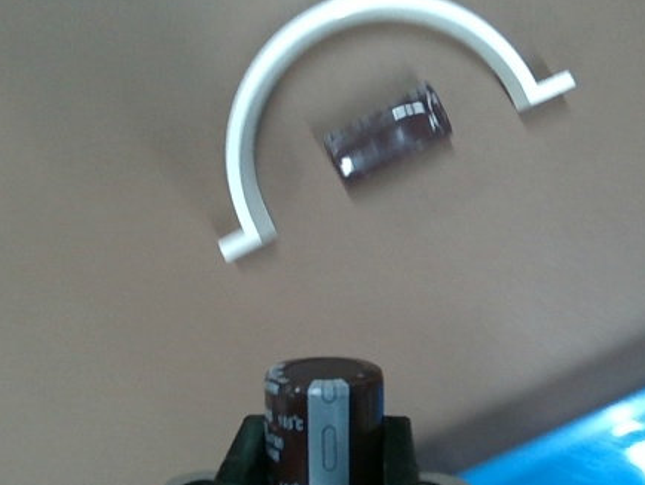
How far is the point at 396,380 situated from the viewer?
0.33 metres

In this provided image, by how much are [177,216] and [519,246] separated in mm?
193

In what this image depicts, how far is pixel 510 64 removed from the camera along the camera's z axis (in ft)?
0.92

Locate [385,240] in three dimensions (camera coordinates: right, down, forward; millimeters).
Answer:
(36, -1, 322)

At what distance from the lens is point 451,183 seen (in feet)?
1.03

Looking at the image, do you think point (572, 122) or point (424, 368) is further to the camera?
point (424, 368)

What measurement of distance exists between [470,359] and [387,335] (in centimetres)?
5.0

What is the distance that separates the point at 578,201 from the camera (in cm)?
30.6

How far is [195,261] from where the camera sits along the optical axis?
1.103 feet

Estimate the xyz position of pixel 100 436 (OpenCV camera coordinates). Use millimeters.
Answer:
(-136, 119, 359)

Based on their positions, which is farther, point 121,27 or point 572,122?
point 121,27

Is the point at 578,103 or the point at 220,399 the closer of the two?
the point at 578,103

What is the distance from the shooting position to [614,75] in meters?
0.29

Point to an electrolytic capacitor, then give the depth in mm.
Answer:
(323, 461), 132 mm

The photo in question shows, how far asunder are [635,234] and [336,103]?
17.9 centimetres

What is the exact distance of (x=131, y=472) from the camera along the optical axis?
0.36 m

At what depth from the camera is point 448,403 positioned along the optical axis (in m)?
0.33

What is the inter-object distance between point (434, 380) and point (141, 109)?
22.5 cm
